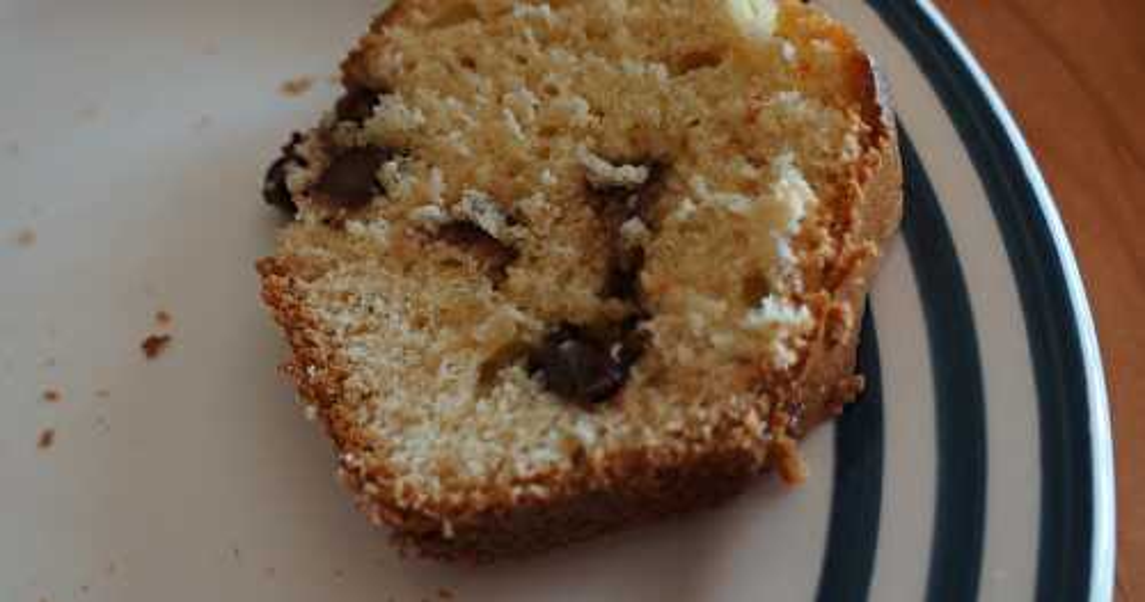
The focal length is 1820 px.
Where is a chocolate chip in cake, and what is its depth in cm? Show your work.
Pixel: (578, 367)
Opposite edges: (537, 349), (624, 383)
Span in pixels = sqrt((624 - 537)^2 + (383 - 349)^2) = 93 px
Real span: about 1.2 cm
Distance = focal length * real span / span in pixels = 1820 * 1.2 / 93 = 23.5 cm
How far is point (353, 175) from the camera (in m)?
0.252
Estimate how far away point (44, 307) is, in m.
0.268
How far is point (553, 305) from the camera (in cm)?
23.3
